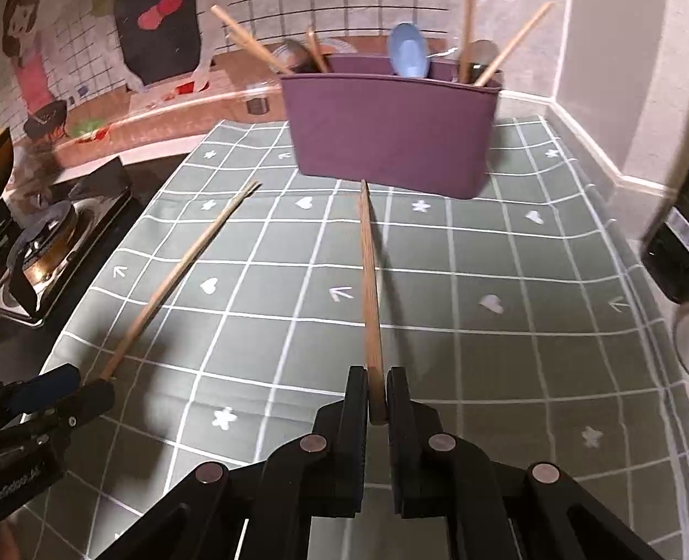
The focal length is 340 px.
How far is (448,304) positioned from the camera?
20.6 cm

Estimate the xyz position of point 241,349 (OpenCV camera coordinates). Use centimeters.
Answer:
(-6.3, 4.2, 19.8)

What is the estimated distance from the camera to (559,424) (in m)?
0.141

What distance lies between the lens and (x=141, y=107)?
433mm

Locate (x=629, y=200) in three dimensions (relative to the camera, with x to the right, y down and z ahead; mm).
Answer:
(242, -71, 208)

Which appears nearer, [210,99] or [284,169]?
[284,169]

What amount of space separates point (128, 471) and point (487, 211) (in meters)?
0.324

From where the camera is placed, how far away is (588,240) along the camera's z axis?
22.3 centimetres

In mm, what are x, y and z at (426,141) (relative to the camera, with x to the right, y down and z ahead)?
(64, -113, 252)

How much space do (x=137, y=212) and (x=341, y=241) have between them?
240 millimetres

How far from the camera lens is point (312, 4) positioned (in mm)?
310

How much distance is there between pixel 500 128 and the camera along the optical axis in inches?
13.88

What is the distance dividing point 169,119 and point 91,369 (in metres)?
0.408

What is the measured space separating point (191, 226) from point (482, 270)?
25.0 cm

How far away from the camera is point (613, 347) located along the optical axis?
163 millimetres

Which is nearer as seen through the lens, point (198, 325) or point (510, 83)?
point (198, 325)

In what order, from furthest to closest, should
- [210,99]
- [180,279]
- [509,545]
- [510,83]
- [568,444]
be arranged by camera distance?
[210,99] > [510,83] > [180,279] > [568,444] > [509,545]

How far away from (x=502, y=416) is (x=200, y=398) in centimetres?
16.8

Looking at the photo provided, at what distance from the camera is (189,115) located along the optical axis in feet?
1.418

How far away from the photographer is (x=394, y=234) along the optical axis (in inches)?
10.01

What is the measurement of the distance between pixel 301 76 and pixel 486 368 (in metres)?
0.257

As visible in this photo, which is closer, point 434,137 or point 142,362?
point 142,362

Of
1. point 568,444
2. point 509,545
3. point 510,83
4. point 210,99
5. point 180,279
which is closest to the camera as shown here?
point 509,545
